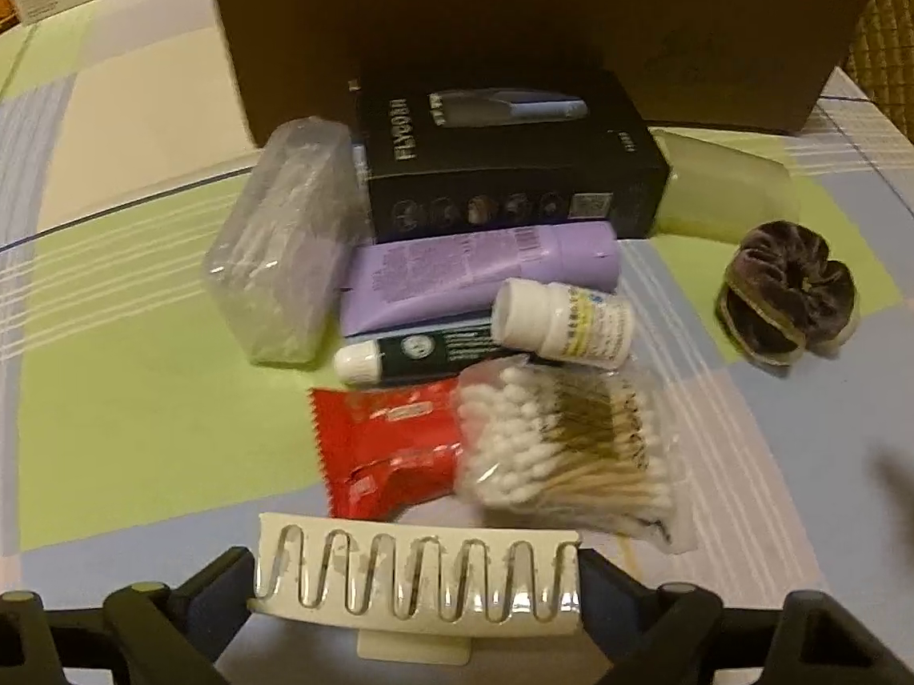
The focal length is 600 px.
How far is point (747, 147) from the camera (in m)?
0.289
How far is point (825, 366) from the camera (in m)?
0.229
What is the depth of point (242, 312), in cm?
19.4
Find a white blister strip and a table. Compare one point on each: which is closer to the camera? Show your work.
White blister strip: at (418, 577), depth ≈ 13.3 cm
Table: at (26, 385), depth ≈ 21.2 cm
Compare the depths: 13.3 < 21.2
Closer to the camera: white blister strip
